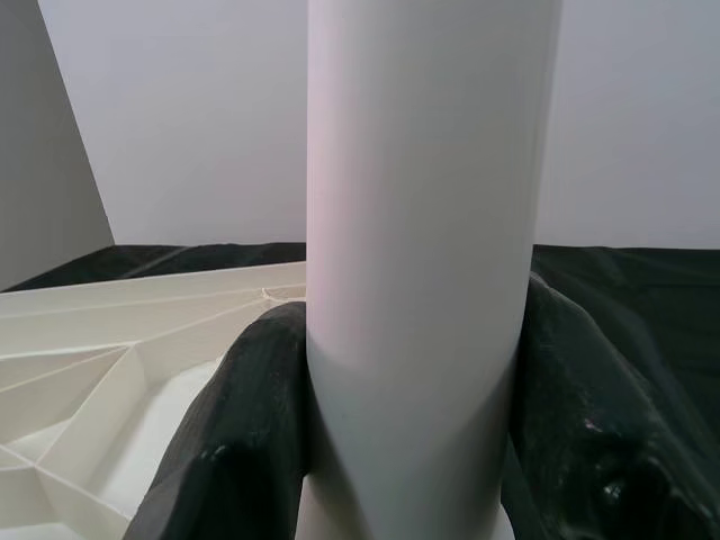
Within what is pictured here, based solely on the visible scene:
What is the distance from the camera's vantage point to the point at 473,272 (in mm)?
63

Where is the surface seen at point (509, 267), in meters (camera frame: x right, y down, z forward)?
(0.021, 0.000, 0.066)

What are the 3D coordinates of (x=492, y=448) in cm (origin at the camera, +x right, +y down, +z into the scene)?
(2.1, 3.0, 7.3)

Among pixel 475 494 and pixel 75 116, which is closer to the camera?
pixel 475 494

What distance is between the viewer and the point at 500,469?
0.256 feet

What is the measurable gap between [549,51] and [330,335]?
2.02 inches

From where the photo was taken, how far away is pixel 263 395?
2.45 inches

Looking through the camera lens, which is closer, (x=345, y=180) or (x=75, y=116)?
(x=345, y=180)

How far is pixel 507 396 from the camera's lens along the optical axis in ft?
0.236

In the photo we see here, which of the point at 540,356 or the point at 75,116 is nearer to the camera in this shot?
the point at 540,356

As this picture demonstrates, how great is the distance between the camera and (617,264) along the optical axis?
471 mm

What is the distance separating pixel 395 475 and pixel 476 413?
0.016 metres

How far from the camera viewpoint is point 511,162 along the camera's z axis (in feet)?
0.205

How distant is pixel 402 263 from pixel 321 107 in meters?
0.026

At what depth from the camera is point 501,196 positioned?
0.206 ft

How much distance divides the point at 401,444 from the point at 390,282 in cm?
2.5

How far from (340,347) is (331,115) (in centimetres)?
3.4

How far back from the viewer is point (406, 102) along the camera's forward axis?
59 millimetres

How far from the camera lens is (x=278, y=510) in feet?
0.201

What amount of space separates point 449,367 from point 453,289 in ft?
0.037

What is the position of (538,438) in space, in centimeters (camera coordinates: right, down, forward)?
(2.6, 2.5, 6.5)
